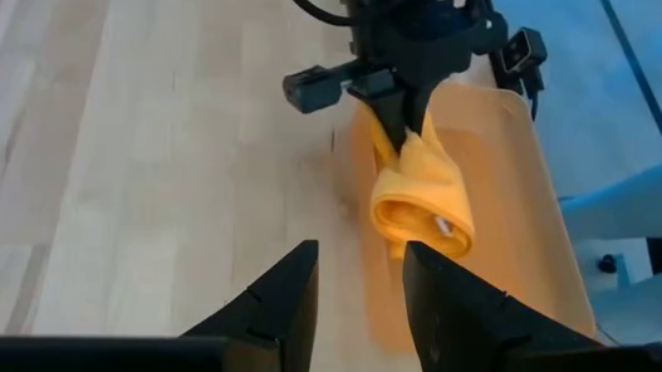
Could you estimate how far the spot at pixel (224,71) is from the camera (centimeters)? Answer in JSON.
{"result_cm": 43.1}
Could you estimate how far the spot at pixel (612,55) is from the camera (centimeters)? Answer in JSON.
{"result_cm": 243.0}
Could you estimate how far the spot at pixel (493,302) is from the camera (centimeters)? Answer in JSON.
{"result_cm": 7.0}
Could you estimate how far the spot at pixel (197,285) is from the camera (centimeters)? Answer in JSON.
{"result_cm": 33.4}
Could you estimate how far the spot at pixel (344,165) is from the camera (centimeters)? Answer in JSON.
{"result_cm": 42.3}
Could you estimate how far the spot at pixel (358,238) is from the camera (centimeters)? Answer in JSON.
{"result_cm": 39.2}
